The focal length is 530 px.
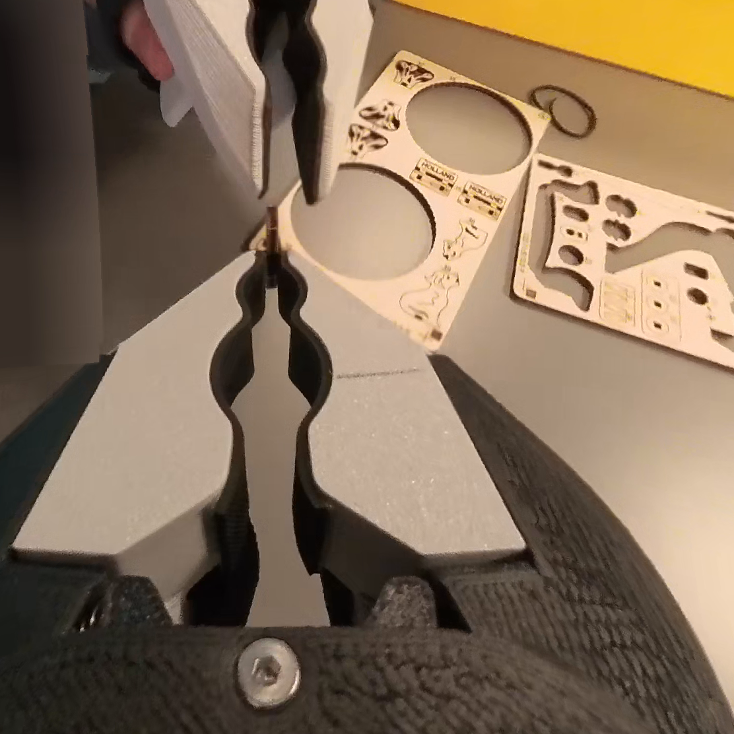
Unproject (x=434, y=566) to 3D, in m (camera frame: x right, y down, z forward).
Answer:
(0.007, 0.023, 0.069)

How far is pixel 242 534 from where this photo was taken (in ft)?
0.591

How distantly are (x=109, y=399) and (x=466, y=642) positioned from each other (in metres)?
0.060

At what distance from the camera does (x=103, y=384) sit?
84mm

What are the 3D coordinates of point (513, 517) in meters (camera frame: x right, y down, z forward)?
(0.018, 0.018, 0.076)

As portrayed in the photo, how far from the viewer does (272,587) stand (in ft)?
0.586

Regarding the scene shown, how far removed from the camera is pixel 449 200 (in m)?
0.255

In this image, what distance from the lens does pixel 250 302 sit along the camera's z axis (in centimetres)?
11.6

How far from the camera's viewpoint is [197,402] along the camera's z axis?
0.275 feet

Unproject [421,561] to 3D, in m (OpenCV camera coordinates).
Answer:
(0.005, 0.022, 0.069)

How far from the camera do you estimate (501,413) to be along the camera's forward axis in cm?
9.1

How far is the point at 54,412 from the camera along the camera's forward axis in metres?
0.078

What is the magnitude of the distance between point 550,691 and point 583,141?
29.8 cm

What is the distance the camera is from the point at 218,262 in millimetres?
218
